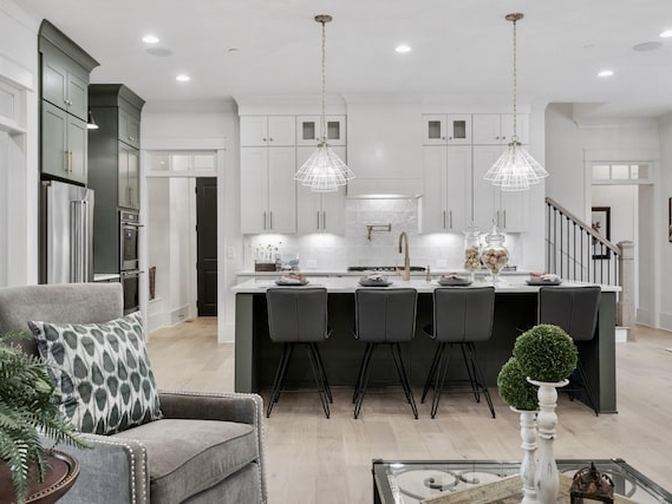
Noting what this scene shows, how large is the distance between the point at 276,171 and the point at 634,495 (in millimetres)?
5437

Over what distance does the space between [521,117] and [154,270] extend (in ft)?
18.1

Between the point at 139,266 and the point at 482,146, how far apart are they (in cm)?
445

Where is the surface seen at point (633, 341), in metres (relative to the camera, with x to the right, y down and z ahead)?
(3.62, 1.09, 6.69)

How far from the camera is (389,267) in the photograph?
6.79m

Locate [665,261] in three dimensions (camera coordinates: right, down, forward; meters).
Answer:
(4.62, 0.13, 7.71)

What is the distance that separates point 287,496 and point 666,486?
6.02 feet

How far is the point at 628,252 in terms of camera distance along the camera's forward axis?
22.6 feet

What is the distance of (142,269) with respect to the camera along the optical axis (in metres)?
6.88

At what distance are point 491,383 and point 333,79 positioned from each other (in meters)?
3.53

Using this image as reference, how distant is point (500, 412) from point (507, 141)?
3.79 m

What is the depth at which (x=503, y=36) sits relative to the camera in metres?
4.72

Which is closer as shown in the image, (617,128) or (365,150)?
(365,150)

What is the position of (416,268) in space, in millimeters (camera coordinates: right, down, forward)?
(972, 200, 6655)

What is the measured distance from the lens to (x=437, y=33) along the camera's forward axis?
184 inches

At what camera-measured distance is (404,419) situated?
12.3 ft

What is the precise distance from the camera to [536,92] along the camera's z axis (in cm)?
650

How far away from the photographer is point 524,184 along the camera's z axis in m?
5.79

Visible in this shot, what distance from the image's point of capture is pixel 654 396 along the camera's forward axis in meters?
4.34

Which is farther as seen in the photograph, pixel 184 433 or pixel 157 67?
pixel 157 67

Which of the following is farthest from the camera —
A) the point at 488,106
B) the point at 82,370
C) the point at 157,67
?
the point at 488,106

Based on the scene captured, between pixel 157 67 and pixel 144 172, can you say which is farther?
pixel 144 172

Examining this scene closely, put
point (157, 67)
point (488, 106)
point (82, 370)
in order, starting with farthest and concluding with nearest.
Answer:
1. point (488, 106)
2. point (157, 67)
3. point (82, 370)
